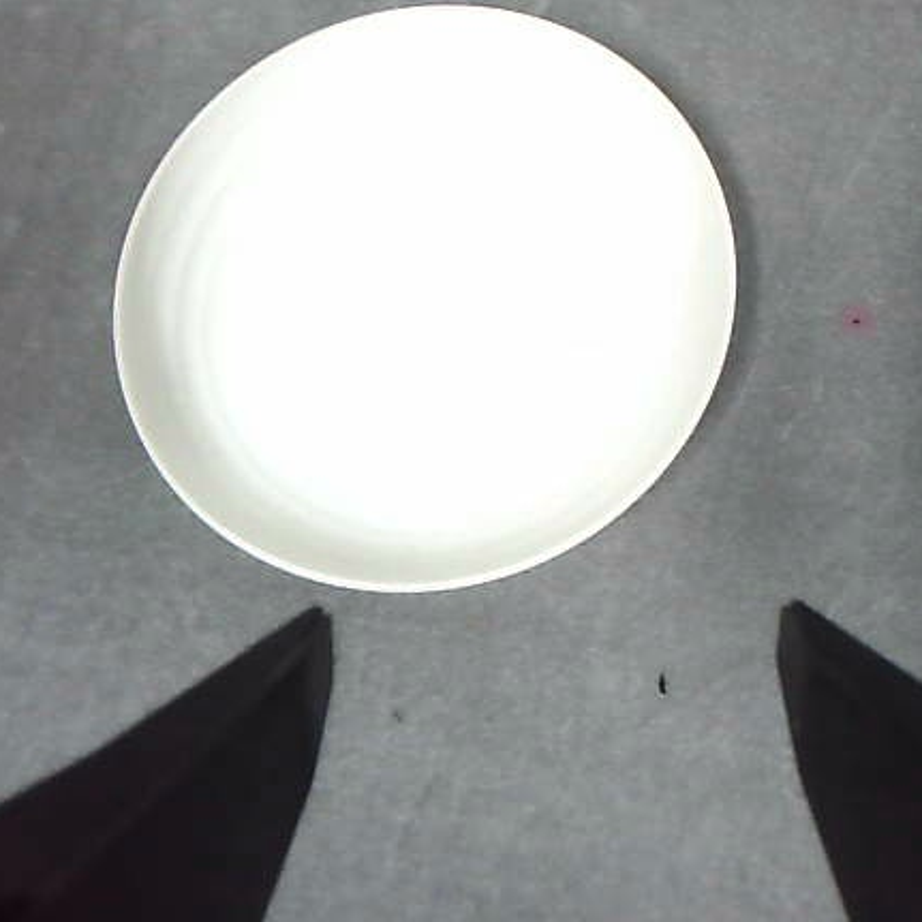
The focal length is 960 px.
What's the lateral misalignment of the white plate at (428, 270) relative to the jaws, in mm? Format: JSON Use signs: + is right. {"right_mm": -43}
how far till the fingertips are even with the white plate
[mm] Format: JSON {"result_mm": 226}
